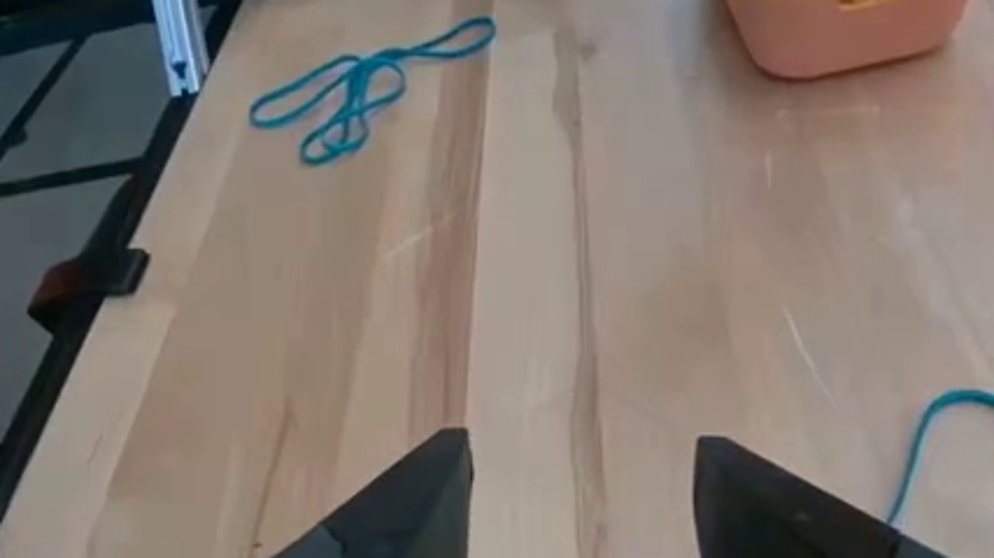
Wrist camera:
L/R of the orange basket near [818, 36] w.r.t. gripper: Right
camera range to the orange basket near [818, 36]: 0.309 m
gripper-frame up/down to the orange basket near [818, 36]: 0.062 m up
